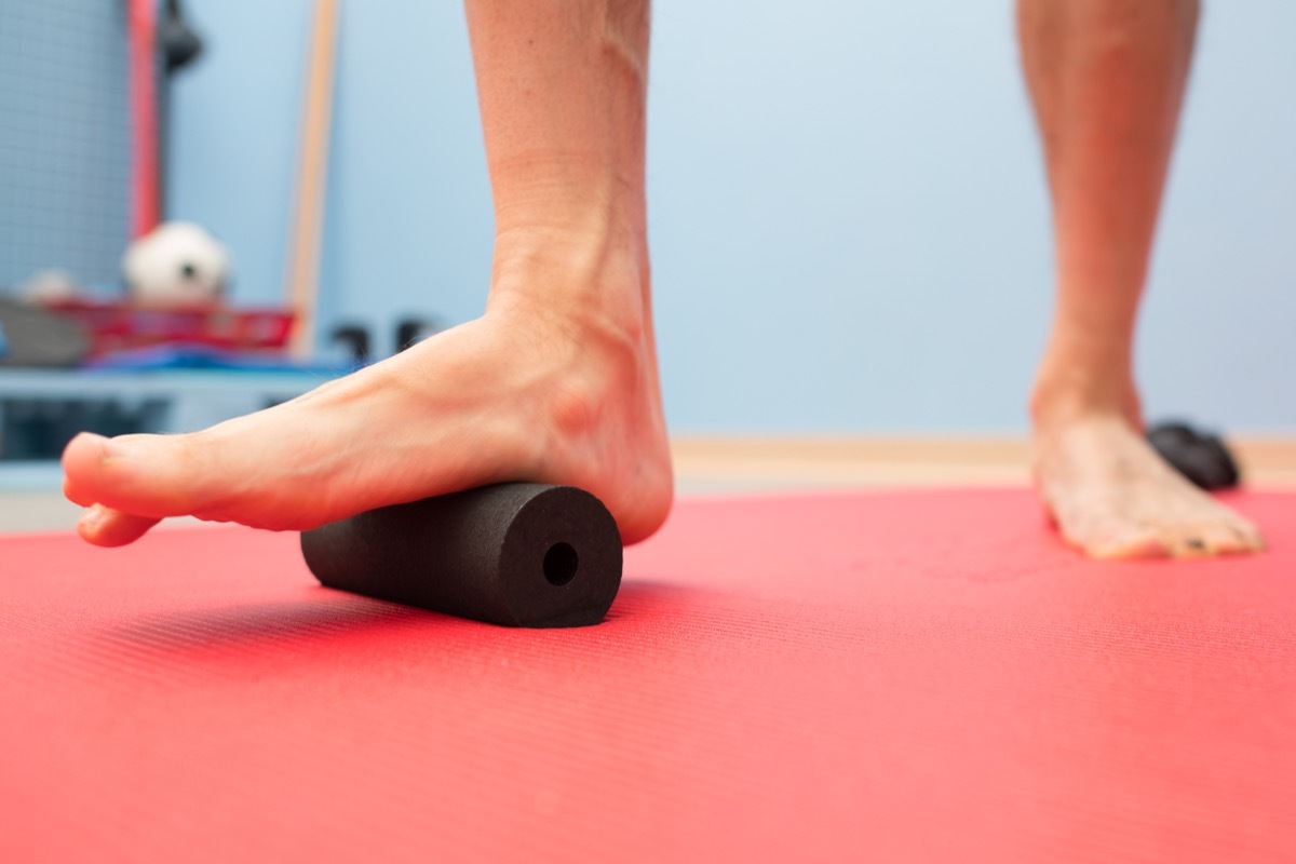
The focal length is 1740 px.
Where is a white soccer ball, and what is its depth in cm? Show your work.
Pixel: (175, 266)
Endpoints: (122, 270), (228, 264)
Span in pixels = sqrt((228 - 122)**2 + (270 - 264)**2) = 106 px
Actual span ~ 18.5 cm
Depth = focal length * actual span / span in pixels = 1740 * 18.5 / 106 = 303.7 cm
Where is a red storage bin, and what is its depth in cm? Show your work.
Pixel: (176, 325)
Endpoints: (46, 307), (291, 331)
Span in pixels = sqrt((291 - 46)**2 + (331 - 307)**2) = 246 px
Actual span ~ 39.3 cm
Depth = focal length * actual span / span in pixels = 1740 * 39.3 / 246 = 278.0 cm
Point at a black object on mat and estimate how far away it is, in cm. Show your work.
Pixel: (481, 556)
Endpoints: (302, 551), (618, 558)
Span in pixels = sqrt((618 - 302)**2 + (558 - 551)**2) = 316 px
Actual span ~ 13.9 cm
Depth = focal length * actual span / span in pixels = 1740 * 13.9 / 316 = 76.5 cm
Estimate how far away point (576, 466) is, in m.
0.811
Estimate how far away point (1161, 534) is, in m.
1.023
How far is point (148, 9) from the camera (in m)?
3.670
